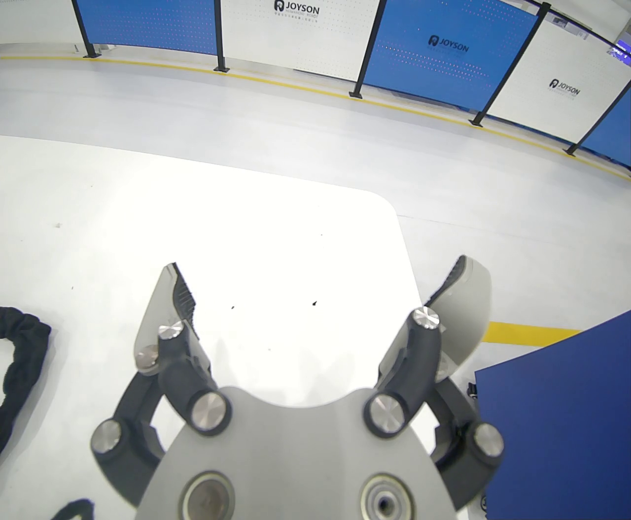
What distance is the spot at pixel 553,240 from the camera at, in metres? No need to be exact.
1.52m
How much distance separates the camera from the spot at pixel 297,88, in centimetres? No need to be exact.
234cm
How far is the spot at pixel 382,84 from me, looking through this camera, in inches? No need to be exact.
93in
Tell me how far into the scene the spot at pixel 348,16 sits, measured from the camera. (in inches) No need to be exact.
76in
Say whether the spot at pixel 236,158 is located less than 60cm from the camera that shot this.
nope
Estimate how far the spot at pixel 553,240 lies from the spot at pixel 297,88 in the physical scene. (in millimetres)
2567mm
